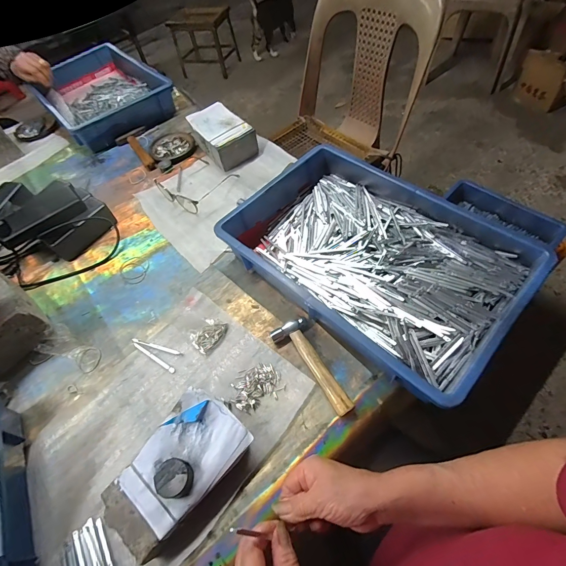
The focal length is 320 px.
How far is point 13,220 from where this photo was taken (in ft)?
1.938

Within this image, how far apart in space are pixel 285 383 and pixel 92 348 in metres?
0.318

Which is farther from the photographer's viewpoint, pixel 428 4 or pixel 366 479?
pixel 428 4

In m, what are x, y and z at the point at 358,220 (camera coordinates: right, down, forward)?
(0.133, -0.110, 0.570)

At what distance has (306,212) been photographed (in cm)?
61.2

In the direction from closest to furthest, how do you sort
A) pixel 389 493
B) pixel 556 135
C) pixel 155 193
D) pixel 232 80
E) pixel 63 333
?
pixel 389 493 → pixel 63 333 → pixel 155 193 → pixel 556 135 → pixel 232 80

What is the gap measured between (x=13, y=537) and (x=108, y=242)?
46.6 cm

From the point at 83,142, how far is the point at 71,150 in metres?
0.102

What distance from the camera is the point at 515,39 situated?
4.740 feet

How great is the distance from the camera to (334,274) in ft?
1.690

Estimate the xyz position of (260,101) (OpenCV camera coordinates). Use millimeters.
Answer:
(-120, -988, 1752)

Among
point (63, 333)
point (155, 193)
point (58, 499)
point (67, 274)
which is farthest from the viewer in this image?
point (155, 193)

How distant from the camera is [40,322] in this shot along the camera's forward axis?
1.655 feet

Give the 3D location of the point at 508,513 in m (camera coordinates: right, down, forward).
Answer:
(0.189, 0.194, 0.270)

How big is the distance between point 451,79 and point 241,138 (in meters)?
1.618

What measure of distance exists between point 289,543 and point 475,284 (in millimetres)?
396

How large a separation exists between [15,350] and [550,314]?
1332mm

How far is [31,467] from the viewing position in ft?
1.365

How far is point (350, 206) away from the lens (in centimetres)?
59.0

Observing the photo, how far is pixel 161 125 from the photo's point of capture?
852 millimetres

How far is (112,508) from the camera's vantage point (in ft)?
1.183

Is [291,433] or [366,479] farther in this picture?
[291,433]

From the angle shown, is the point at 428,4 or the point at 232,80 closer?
the point at 428,4
